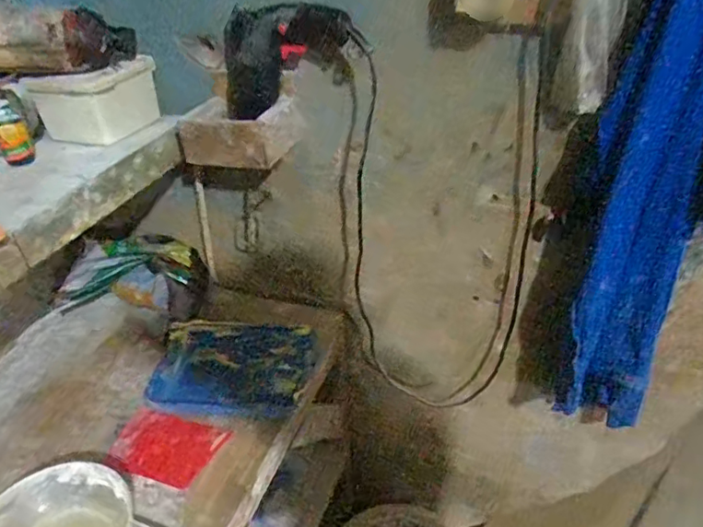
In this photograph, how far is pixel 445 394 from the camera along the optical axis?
3.371 ft

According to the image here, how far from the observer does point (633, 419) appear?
90.3 centimetres

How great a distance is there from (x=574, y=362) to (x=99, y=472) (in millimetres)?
708

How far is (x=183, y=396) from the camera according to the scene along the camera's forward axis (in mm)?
828

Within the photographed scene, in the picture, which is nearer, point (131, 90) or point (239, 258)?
point (131, 90)

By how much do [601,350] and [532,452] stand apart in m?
0.276

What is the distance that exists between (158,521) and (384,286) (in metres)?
0.482

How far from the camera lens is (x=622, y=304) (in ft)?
2.712

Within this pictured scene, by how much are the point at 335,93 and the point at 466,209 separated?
24.8 centimetres

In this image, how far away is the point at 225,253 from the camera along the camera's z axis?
1.009m

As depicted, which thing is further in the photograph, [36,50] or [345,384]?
[345,384]

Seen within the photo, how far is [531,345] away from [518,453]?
0.838ft

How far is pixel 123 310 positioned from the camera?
0.976m

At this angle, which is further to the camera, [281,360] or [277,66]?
[281,360]

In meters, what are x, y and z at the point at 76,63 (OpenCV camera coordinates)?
(-0.367, -0.267, 0.732)

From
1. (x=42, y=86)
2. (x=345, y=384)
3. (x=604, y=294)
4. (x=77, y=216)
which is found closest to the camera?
(x=77, y=216)

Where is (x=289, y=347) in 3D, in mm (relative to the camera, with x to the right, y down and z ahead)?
(-99, 134, 889)

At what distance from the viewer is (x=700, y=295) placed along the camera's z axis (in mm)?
768

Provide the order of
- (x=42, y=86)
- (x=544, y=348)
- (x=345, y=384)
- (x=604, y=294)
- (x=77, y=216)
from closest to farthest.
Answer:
(x=77, y=216) → (x=42, y=86) → (x=604, y=294) → (x=544, y=348) → (x=345, y=384)

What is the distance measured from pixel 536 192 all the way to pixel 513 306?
0.683 ft

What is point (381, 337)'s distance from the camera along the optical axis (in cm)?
100.5

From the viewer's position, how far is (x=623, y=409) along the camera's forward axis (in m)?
0.902

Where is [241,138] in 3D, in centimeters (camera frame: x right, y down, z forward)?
(-14.7, -16.7, 74.3)
